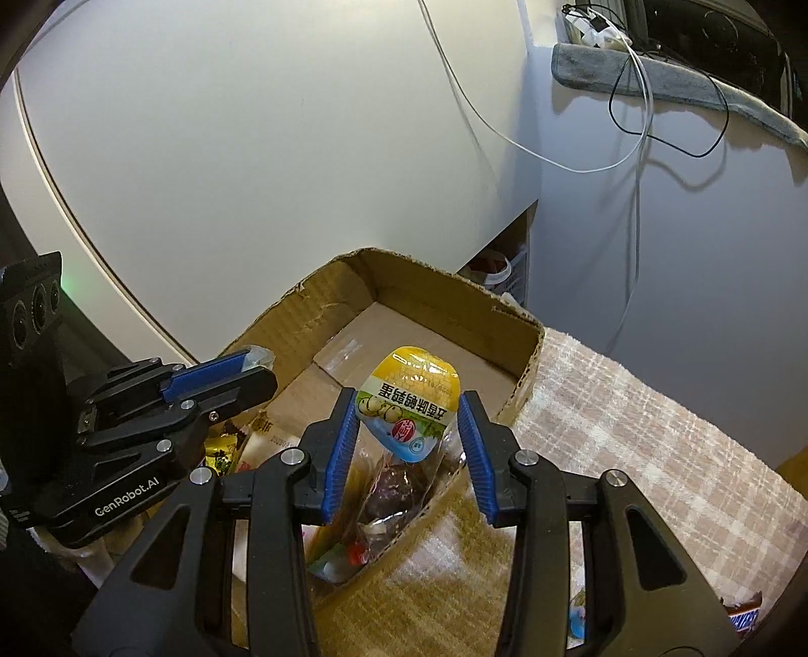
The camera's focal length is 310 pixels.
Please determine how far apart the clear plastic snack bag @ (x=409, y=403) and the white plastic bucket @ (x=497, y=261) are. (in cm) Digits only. 56.8
